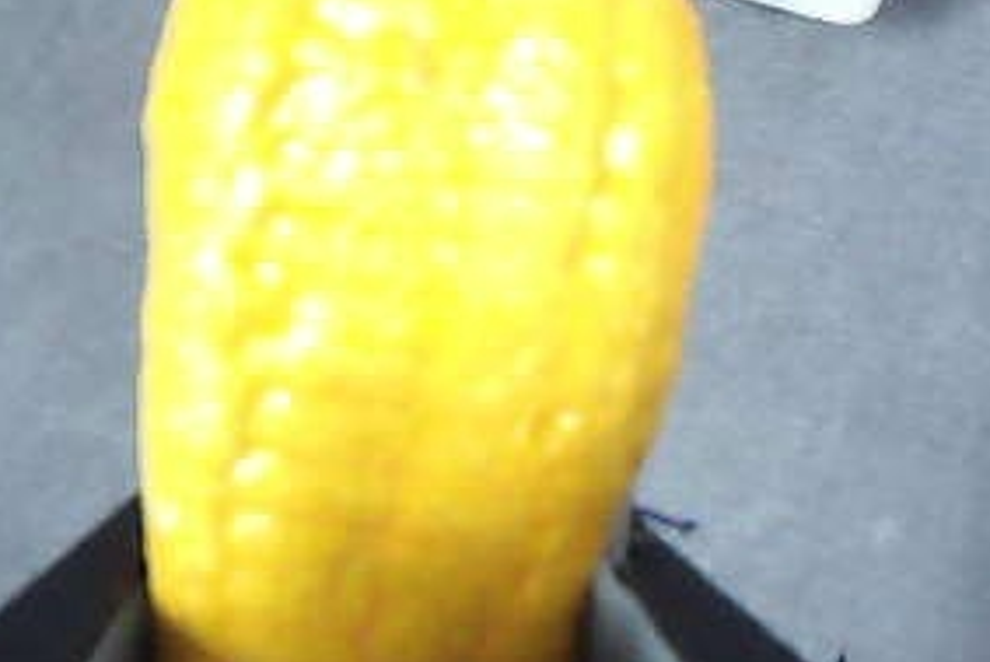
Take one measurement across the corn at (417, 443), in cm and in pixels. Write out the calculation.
Real span: about 3.4 cm
Opposite edges: (139, 429), (645, 455)
Apparent span = sqrt((645 - 139)^2 + (455 - 429)^2) = 507 px
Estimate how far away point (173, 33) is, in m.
0.10
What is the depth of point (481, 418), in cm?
9.7
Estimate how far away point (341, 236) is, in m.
0.10
